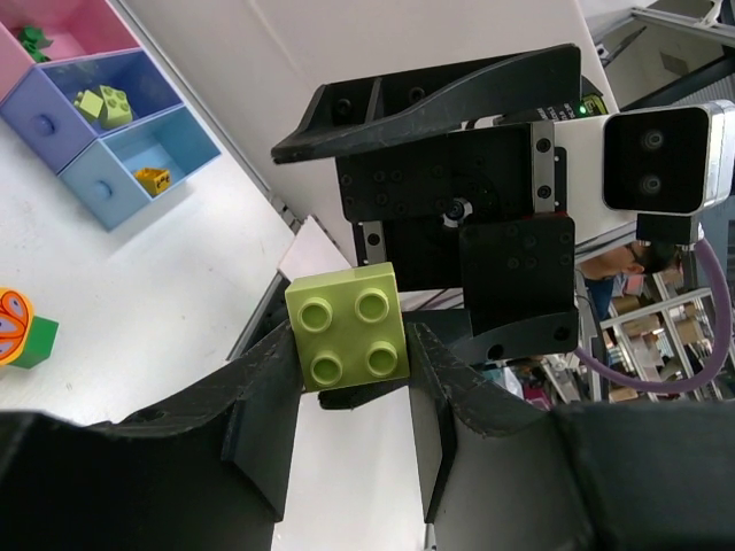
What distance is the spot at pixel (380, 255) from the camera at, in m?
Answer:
approximately 0.220 m
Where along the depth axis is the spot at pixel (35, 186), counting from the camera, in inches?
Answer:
approximately 17.0 in
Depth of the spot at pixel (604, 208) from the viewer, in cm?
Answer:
approximately 20.8 cm
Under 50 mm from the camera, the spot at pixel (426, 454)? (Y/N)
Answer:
N
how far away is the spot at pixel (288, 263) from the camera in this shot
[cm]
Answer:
approximately 73.9 cm
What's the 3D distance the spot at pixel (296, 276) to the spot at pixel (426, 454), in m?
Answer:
approximately 0.668 m
